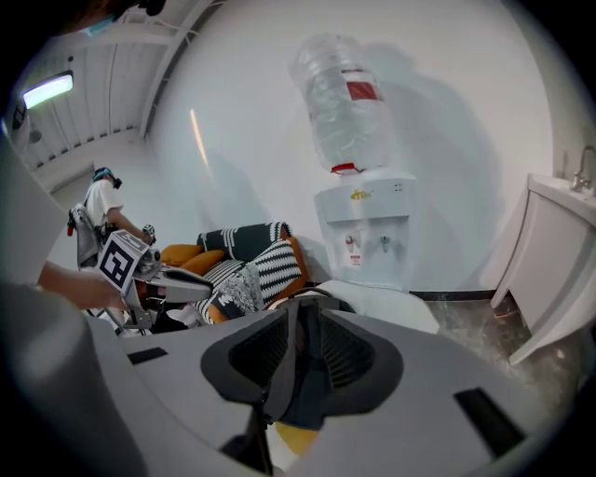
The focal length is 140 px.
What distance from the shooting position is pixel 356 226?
0.415 m

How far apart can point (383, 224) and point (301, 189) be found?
1.722ft

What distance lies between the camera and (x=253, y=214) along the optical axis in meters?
1.050

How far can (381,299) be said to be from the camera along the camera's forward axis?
38.4cm

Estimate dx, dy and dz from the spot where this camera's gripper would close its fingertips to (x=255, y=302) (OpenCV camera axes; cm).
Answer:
(-19.7, 22.7, 47.9)

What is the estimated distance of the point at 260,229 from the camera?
40.21 inches

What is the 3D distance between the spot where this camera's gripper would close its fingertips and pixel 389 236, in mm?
391

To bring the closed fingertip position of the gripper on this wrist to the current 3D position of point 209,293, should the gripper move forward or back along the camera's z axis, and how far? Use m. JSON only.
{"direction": "forward", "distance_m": 0.103}

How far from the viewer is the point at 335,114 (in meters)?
0.306

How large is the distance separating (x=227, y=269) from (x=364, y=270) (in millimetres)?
1094

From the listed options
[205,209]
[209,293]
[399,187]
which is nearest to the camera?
[209,293]

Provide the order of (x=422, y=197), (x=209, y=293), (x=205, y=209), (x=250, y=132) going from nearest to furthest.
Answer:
(x=209, y=293) < (x=422, y=197) < (x=250, y=132) < (x=205, y=209)

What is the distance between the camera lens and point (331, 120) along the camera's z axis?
0.324 metres

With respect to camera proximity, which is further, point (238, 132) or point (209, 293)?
point (238, 132)

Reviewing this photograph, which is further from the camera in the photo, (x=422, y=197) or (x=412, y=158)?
(x=422, y=197)

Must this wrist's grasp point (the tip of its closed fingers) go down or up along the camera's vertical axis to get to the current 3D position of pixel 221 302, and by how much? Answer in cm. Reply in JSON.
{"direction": "down", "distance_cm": 20.7}

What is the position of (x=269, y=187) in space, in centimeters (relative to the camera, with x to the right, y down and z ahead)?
(-20.4, -33.8, 86.5)

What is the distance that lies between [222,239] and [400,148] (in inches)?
60.54

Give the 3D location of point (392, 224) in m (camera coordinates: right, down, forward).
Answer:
(0.259, -0.045, 0.357)

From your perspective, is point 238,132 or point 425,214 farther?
point 238,132

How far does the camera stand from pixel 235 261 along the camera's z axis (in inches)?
49.74

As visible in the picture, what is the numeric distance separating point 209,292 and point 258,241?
0.854 m

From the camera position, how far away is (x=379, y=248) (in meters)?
0.425

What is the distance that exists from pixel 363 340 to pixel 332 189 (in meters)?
0.386

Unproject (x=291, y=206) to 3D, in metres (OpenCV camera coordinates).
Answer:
(-0.063, -0.210, 0.861)

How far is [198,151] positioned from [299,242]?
4.118ft

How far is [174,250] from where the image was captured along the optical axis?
1.385m
